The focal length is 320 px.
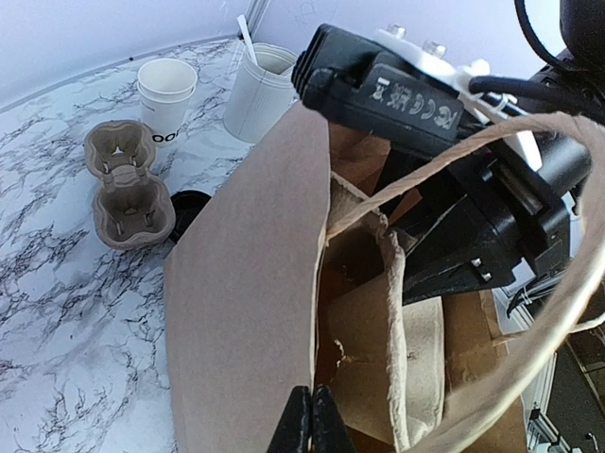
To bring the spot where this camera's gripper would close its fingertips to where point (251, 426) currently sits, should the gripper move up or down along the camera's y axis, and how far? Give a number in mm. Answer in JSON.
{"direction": "down", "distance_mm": 42}

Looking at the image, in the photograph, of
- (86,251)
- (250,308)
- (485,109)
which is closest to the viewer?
(485,109)

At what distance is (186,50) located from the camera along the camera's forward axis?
2.039ft

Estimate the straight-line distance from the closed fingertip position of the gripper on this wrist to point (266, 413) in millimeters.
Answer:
46

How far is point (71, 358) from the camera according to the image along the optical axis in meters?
0.287

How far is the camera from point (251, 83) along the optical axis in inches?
18.13

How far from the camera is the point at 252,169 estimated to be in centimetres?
19.2

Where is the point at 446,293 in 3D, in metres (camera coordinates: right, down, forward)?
(0.071, 0.031, 0.153)

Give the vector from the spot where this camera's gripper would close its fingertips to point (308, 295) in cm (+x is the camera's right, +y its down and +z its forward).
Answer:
(-0.1, -3.1, 2.0)

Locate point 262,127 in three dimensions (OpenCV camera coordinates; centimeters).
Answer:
(-8.1, -18.5, 53.8)

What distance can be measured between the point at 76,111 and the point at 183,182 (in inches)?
10.08

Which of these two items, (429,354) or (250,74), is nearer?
(429,354)

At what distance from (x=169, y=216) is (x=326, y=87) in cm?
35.6

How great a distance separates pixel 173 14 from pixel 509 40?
2.270 feet

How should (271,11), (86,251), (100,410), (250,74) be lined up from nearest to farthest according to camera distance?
(100,410) < (86,251) < (250,74) < (271,11)

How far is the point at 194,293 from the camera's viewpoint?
0.829 feet

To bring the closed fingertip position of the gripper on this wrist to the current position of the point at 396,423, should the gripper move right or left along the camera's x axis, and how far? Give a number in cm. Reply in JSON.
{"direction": "right", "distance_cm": 3.2}

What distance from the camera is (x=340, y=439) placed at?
6.3 centimetres

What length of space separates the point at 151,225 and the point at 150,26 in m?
0.470

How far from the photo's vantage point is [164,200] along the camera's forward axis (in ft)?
1.275

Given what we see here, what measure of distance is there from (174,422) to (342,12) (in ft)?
2.674

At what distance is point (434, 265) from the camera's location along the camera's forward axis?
0.125 m

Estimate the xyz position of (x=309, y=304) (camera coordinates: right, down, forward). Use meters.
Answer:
(0.000, 0.025, 0.111)

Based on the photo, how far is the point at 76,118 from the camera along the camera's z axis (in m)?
0.425

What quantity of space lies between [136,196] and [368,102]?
405 mm

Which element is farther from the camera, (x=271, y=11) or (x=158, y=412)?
(x=271, y=11)

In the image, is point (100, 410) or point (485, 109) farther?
point (100, 410)
